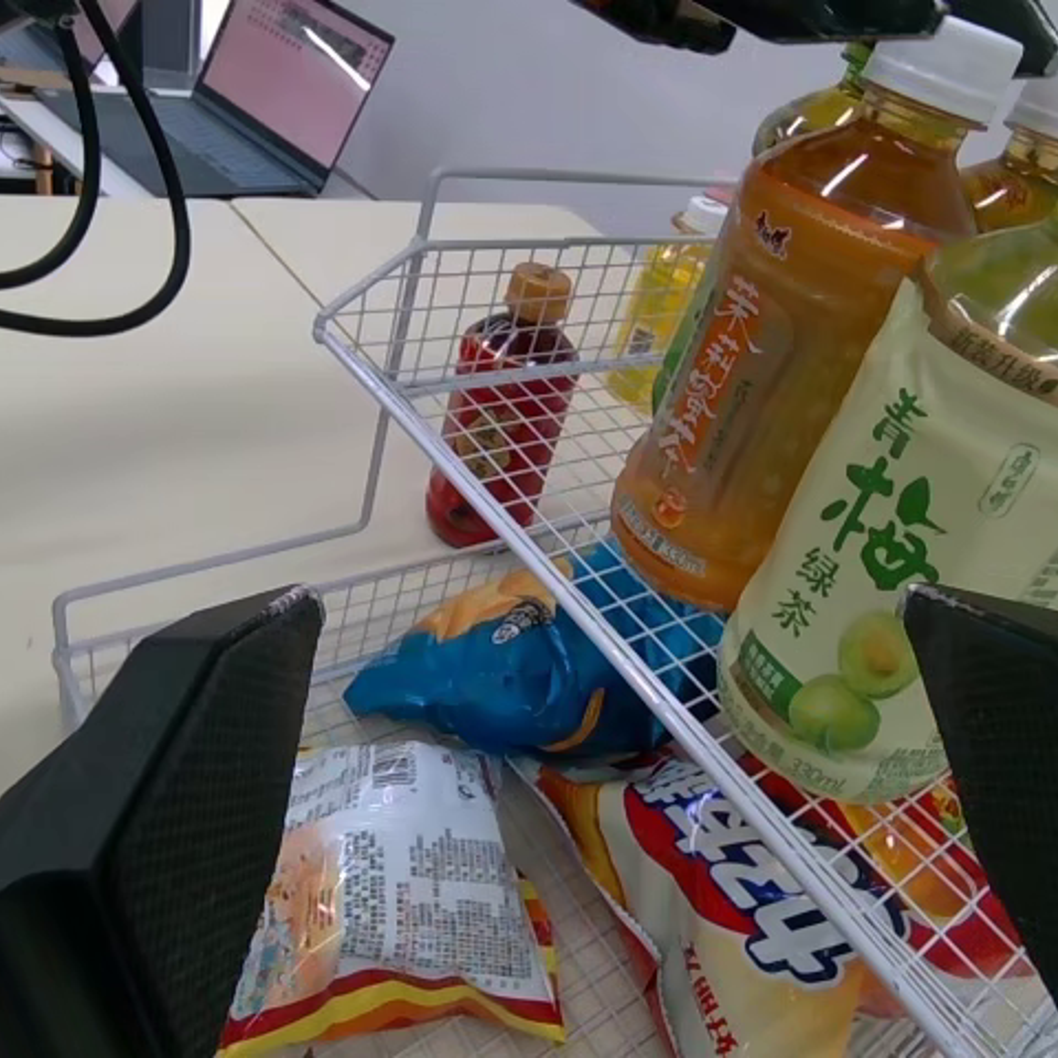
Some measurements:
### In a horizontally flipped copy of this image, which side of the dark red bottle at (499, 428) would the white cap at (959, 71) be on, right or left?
left

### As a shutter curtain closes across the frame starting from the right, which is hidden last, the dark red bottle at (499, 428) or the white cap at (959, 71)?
the dark red bottle

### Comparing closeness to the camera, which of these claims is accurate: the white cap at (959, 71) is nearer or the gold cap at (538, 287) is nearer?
the white cap is nearer

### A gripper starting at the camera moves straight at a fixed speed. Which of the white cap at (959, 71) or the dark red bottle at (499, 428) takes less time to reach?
the white cap

